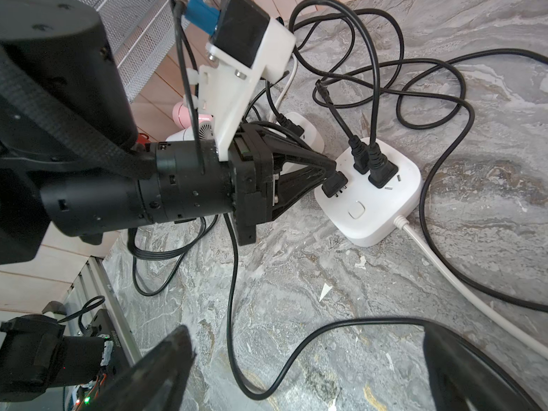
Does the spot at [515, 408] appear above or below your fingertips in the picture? below
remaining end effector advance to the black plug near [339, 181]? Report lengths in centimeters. 17.7 centimeters
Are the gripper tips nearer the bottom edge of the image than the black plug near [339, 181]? yes
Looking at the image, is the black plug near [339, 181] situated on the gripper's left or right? right
